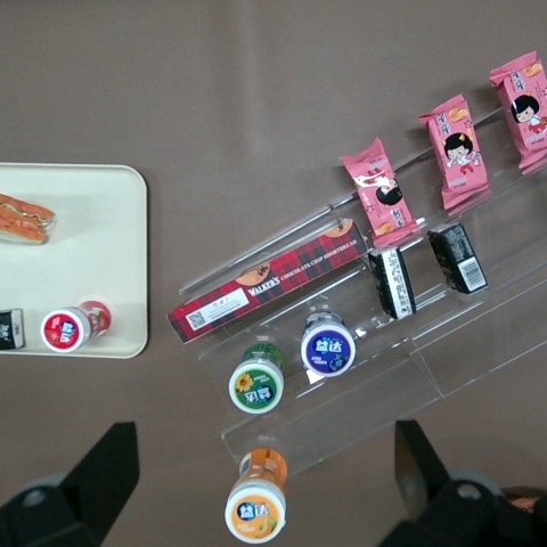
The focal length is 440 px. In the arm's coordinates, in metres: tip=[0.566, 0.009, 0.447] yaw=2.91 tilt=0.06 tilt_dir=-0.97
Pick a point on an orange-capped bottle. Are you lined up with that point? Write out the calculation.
Orange-capped bottle: at (256, 501)
Spot straight below the gripper: (306, 284)
Gap right in the picture ≈ -0.042 m
Gap up in the picture ≈ -0.170 m
Picture right, in the arm's axes = (cos(yaw), sin(yaw)) = (cos(2.91), sin(2.91)) = (-0.973, 0.230)
Picture up, in the arm's axes = (-sin(yaw), cos(yaw)) = (-0.230, -0.973)
Move = gap right * picture right + gap up * picture up = -0.042 * (-0.973, 0.230) + (-0.170) * (-0.230, -0.973) = (0.080, 0.156) m
Target = tip + move = (0.566, 0.009) + (0.080, 0.156) = (0.646, 0.165) m
Distance to move = sqrt(0.080^2 + 0.156^2) = 0.175 m
Lined up (within 0.02 m)? 0.175 >= 0.02, so no
